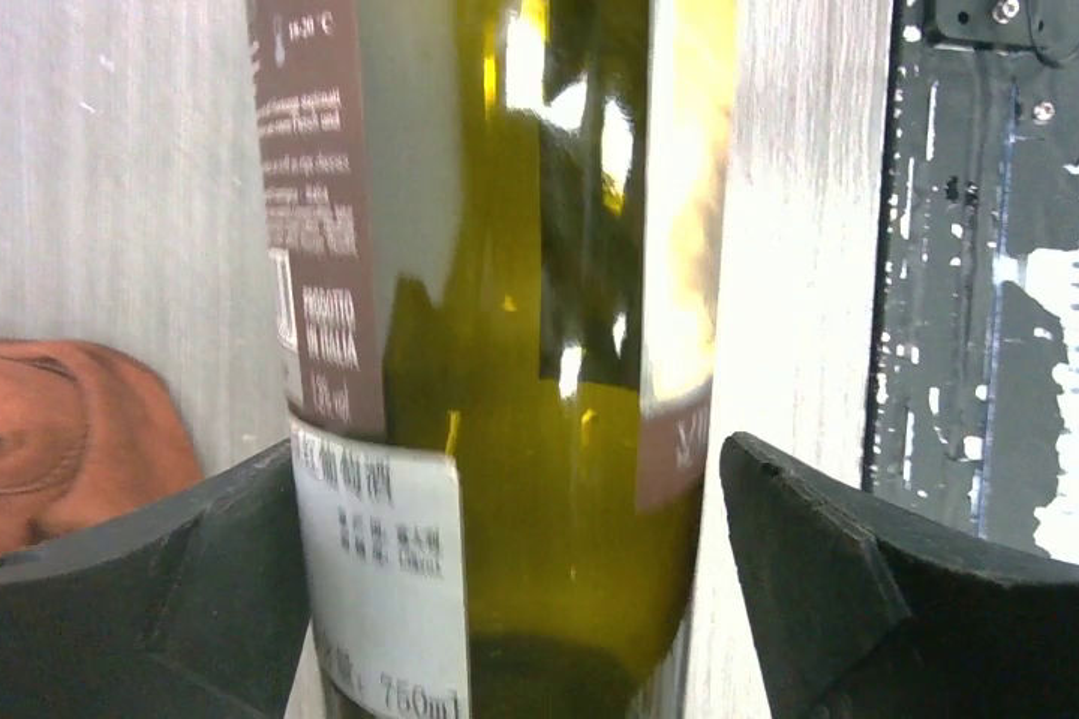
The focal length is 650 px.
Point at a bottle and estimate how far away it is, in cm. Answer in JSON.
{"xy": [495, 134], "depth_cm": 7.6}
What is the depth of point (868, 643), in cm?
8.1
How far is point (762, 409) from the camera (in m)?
0.326
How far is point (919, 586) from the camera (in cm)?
7.0
